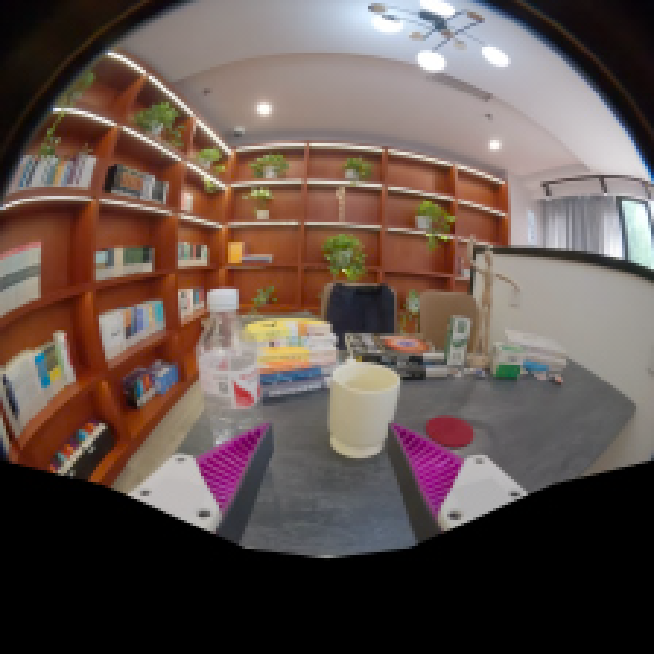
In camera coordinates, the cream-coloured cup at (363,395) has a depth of 28 cm.
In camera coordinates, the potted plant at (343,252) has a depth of 230 cm.
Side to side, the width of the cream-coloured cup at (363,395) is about 8 cm.
